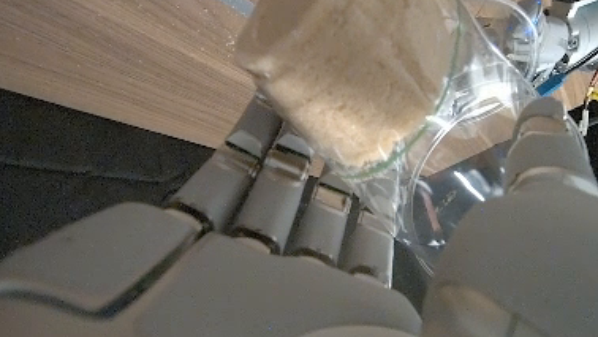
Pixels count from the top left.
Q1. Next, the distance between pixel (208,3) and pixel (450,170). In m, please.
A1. It's about 0.355 meters.

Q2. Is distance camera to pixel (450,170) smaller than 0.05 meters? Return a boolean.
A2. false

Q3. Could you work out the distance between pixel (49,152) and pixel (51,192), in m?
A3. Estimated: 0.048 meters.

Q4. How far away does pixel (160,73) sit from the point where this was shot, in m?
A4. Pixel (160,73) sits about 0.473 meters away.

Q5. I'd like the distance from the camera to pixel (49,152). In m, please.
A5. 0.482 meters.

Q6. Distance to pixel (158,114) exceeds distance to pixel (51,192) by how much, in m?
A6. 0.077 meters, approximately.

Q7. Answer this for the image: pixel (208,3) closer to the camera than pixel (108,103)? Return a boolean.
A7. true

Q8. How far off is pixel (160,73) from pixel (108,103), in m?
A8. About 0.090 meters apart.

